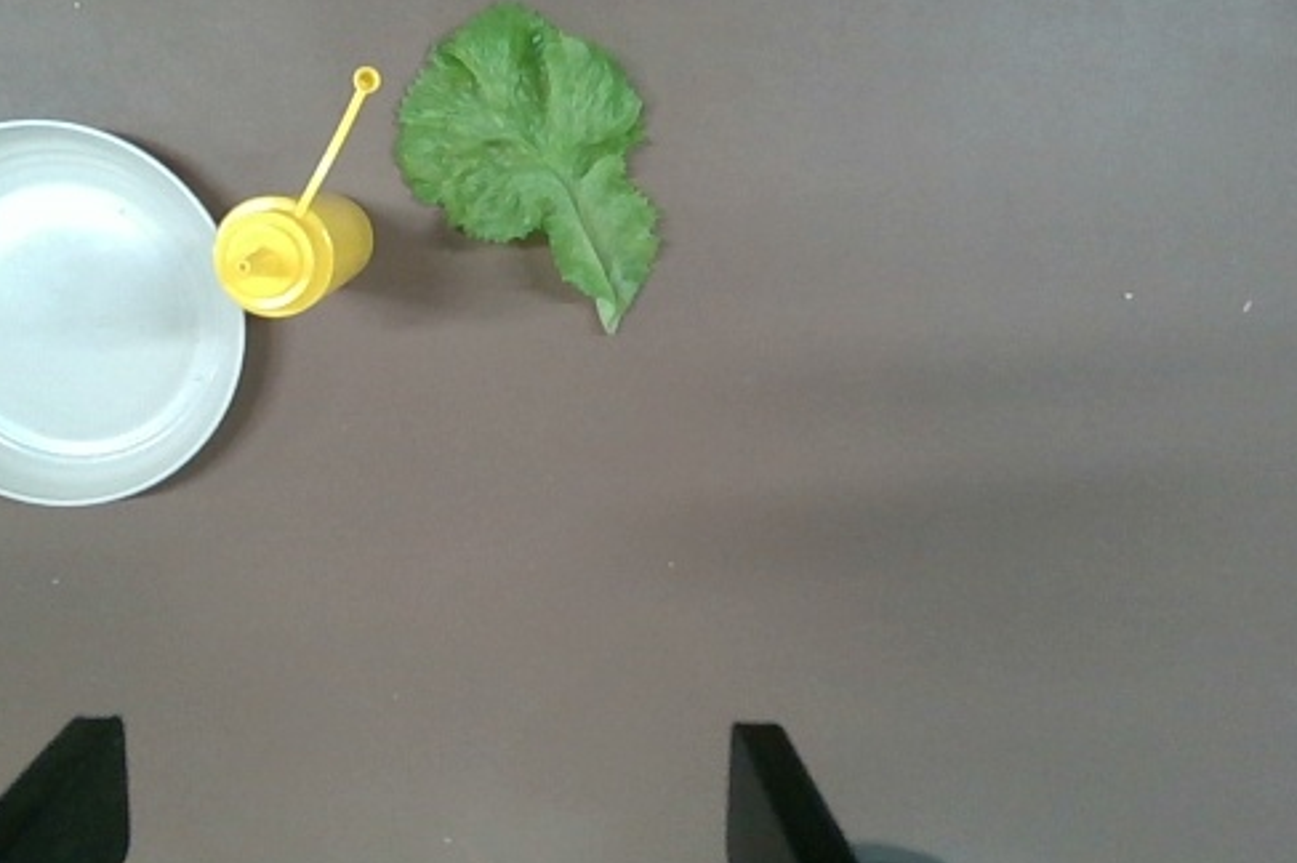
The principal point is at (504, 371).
Using a camera-centered coordinate system with x right, y down, z forward, where is the leaf, in millimeters? Answer: (7, -127, 513)
In millimeters, what is the displacement from the camera's optical center to the yellow squeeze bottle? Use the axes x right, y down, z forward. Answer: (-83, -47, 396)
